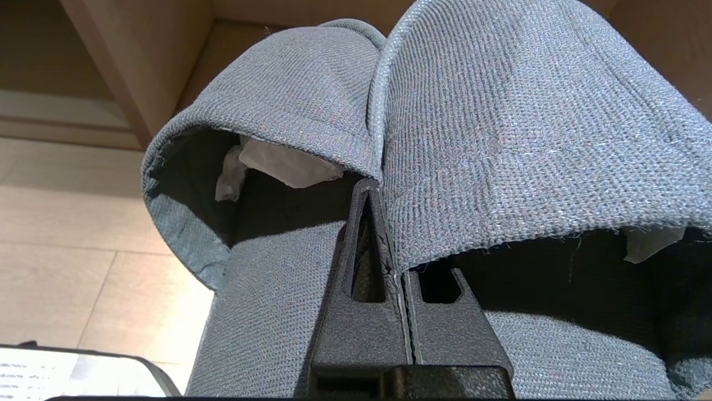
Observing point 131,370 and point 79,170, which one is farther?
point 79,170

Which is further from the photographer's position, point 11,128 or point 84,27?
point 11,128

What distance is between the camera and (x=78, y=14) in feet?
1.884

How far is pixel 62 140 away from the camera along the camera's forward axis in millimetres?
821

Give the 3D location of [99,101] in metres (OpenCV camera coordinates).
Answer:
(-0.572, -0.221, 0.813)

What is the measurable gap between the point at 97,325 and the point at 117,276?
0.300 ft

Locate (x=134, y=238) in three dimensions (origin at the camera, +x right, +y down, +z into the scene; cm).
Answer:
(-44.7, 7.5, 73.7)

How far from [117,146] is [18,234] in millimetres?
252

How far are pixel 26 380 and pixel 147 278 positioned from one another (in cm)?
32.3

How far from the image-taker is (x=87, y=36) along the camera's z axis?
1.989ft

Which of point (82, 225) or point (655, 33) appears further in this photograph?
point (655, 33)

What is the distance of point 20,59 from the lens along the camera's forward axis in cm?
85.2

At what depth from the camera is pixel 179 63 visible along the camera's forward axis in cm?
91.3

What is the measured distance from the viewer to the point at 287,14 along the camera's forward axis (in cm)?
108.4

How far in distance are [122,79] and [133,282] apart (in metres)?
0.379

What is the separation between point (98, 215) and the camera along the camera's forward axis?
0.754 metres

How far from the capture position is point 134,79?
2.341ft
